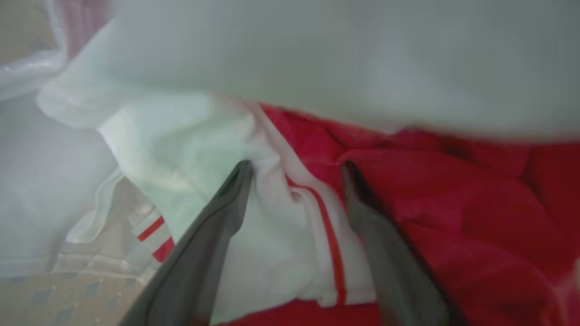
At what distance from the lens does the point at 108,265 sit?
0.377 ft

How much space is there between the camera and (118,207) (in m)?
0.11

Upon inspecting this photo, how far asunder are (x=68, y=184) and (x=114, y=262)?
0.05 metres

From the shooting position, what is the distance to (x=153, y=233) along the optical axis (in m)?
0.12

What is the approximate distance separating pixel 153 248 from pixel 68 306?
43mm

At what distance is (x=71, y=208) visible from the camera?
97mm

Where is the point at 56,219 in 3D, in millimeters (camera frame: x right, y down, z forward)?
(-105, 29, 92)

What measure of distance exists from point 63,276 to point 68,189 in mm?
44

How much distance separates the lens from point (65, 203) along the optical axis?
9.4 cm

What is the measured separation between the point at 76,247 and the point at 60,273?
0.042 ft

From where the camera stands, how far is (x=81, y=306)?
0.319 ft

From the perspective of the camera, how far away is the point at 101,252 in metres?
0.11

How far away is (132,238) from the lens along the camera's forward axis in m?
0.12

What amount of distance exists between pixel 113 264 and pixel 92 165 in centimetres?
5.9

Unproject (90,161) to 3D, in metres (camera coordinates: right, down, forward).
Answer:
(-0.095, 0.003, 0.100)

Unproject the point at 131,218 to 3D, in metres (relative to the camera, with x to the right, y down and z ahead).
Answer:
(-0.089, 0.036, 0.120)

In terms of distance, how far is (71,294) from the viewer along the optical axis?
9.7 centimetres

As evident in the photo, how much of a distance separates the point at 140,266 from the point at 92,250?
0.093 ft
